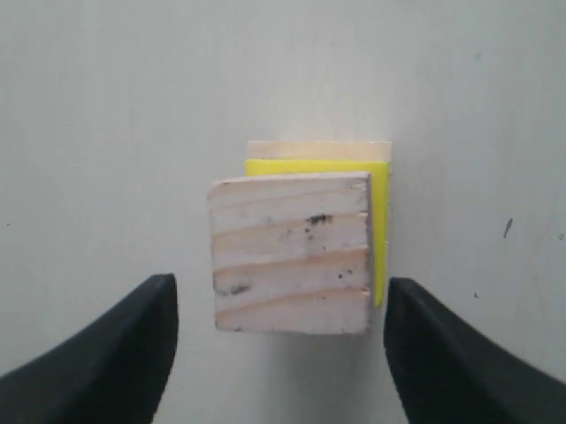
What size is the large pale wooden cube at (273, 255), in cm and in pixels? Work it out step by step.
True size: about 5.1 cm
Edges: (212, 257), (370, 252)
Size in the image = sqrt((370 - 212)^2 + (257 - 252)^2) = 158 px
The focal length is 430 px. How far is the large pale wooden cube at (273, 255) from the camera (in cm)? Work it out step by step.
Distance = focal length * true size / size in the image = 430 * 5.1 / 158 = 13.9 cm
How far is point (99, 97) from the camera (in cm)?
35.3
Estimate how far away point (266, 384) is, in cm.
34.0
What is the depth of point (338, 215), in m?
0.129
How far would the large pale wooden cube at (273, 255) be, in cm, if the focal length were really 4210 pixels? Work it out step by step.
Distance = focal length * true size / size in the image = 4210 * 5.1 / 158 = 135.9 cm
